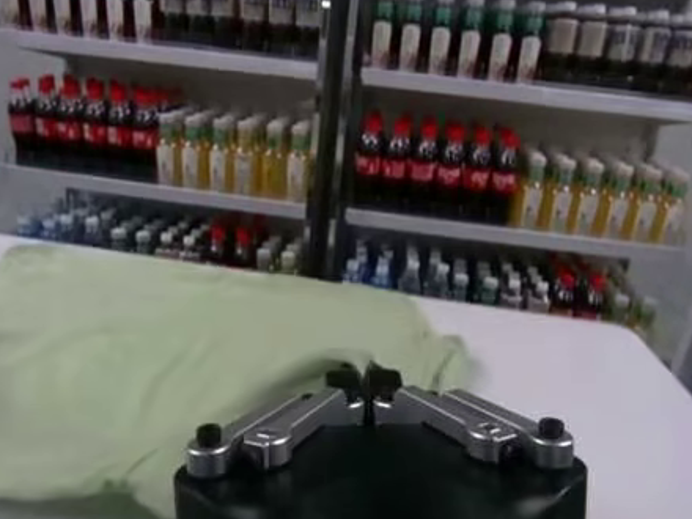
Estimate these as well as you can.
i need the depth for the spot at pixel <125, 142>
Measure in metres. 1.4
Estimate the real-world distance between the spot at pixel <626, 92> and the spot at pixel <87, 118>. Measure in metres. 1.4
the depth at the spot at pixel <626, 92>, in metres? 1.3
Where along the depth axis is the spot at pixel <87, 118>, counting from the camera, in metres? 1.4
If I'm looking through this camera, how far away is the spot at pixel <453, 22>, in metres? 1.3
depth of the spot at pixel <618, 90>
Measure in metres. 1.3
